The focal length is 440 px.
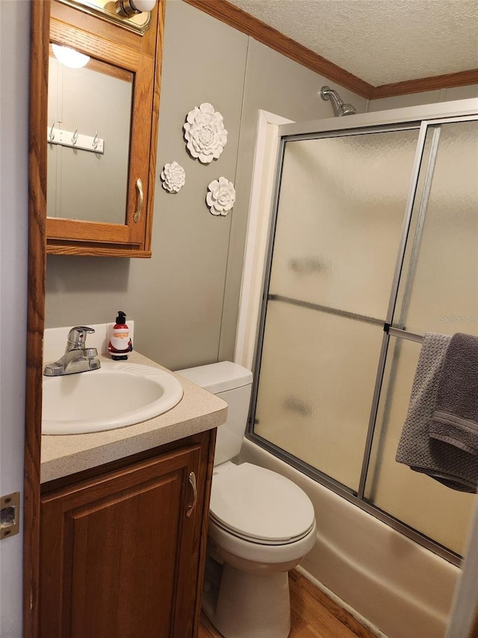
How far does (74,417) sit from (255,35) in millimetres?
1581

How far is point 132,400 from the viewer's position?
1.38 metres

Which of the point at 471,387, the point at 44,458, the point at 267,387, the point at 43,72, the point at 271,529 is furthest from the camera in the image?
the point at 267,387

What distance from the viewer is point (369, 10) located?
152 cm

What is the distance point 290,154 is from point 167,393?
1261mm

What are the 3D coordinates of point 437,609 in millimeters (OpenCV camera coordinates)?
(675, 989, 1483)

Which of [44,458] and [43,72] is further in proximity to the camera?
[44,458]

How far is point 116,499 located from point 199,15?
161cm

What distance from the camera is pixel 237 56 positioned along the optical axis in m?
1.71

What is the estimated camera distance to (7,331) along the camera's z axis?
1.86ft

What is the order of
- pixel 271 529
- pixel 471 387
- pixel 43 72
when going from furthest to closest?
pixel 271 529
pixel 471 387
pixel 43 72

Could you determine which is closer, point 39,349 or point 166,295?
point 39,349

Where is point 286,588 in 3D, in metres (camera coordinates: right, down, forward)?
(0.17, 0.98, 1.58)

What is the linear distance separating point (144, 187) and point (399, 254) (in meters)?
0.92

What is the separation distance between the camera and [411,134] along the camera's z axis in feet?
5.01

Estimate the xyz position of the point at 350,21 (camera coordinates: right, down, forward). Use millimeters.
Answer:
(412, -1096, 1606)

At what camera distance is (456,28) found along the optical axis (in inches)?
62.2

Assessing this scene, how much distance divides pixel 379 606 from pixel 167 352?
1256 mm

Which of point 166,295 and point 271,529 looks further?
point 166,295

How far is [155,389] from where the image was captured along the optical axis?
52.5 inches

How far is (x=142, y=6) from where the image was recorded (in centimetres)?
117

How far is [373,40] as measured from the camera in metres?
1.74

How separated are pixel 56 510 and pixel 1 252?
649mm
